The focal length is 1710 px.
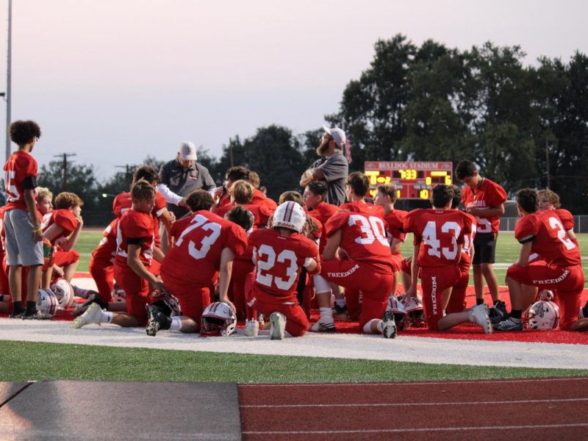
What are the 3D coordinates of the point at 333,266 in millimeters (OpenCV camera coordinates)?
(357, 417, 15521)

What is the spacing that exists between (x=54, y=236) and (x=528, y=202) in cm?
547

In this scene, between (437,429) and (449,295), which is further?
(449,295)

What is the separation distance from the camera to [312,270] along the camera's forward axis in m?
15.0

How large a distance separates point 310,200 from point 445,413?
9.27 m

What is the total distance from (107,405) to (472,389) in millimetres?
2249

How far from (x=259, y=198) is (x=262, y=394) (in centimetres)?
917

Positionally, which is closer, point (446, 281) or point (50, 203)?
point (446, 281)

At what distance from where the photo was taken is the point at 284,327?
14.3m

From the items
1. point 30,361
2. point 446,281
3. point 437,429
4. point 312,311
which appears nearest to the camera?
point 437,429

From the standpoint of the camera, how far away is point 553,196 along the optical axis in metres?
17.1

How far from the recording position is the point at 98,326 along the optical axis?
51.3 feet

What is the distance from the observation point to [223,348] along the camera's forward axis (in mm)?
13051

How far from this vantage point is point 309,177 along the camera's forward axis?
18609mm

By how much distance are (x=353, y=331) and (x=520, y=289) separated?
1.59 m

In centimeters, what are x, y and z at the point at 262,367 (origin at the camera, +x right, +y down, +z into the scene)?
(-21, 98, 1132)

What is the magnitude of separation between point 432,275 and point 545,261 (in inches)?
62.1

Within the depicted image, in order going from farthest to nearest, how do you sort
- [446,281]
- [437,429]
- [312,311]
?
[312,311], [446,281], [437,429]

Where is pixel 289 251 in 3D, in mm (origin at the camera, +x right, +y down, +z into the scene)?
(-34, 260, 14587)

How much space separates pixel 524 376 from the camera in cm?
1072

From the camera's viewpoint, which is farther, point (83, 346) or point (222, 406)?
point (83, 346)

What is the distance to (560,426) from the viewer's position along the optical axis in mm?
8155

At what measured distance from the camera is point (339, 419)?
8.47 m
